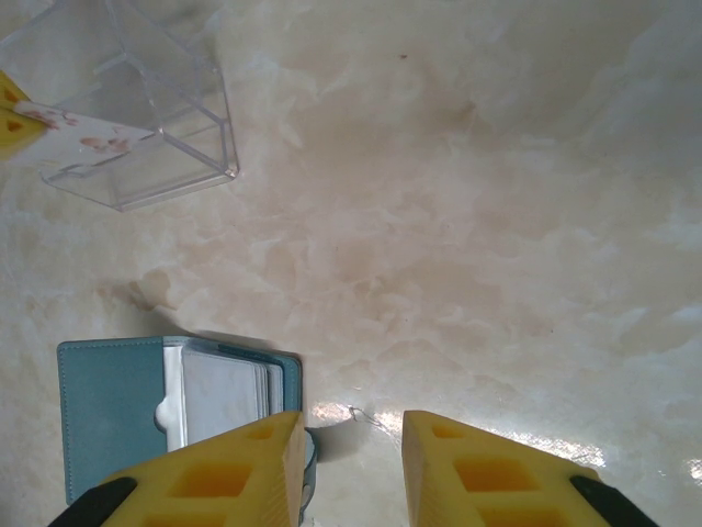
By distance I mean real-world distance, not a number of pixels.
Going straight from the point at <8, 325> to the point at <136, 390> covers twenty centimetres.
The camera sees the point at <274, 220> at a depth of twenty-three centimetres.
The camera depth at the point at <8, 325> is thirty-seven centimetres.
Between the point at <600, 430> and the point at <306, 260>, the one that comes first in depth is the point at <600, 430>.
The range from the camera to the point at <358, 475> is twenty-three centimetres.
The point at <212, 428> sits twenty-six centimetres from the camera.
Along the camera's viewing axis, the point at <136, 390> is twenty-seven centimetres out.
